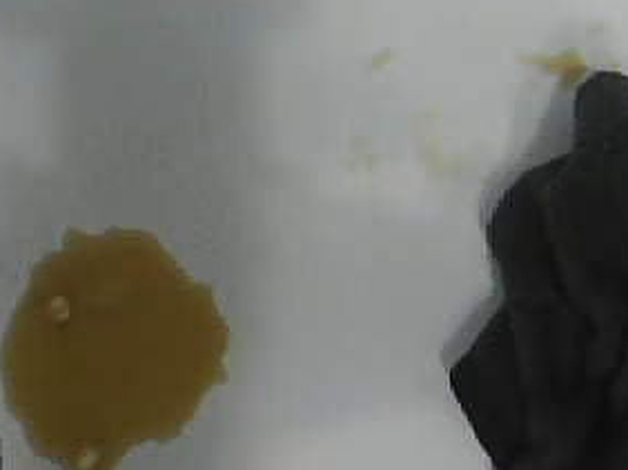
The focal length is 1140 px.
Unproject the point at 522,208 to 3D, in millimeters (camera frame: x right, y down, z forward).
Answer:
(44, -6, 240)

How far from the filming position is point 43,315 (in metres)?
0.295

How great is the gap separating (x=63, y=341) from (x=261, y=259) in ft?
0.188

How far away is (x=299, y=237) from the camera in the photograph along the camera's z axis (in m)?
0.272

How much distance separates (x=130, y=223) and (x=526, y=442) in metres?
0.111

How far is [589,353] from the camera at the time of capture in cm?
22.8

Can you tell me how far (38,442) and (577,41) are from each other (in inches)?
6.53

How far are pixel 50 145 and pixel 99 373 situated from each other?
59 millimetres

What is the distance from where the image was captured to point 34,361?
296 mm

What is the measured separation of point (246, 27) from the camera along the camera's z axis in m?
0.278

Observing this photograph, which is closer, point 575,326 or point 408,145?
point 575,326

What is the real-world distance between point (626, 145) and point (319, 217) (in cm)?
7.9

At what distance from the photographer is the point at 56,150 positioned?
29.4cm

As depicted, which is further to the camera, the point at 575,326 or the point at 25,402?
the point at 25,402

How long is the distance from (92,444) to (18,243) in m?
0.054

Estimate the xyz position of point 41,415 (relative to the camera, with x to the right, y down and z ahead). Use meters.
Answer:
(-0.069, 0.045, 0.295)

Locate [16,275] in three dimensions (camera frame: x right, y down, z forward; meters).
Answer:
(-0.076, 0.010, 0.298)

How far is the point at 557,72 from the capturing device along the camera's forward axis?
253 mm

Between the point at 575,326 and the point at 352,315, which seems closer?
the point at 575,326

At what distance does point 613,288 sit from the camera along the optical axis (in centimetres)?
22.2

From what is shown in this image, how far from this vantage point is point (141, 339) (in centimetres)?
28.6
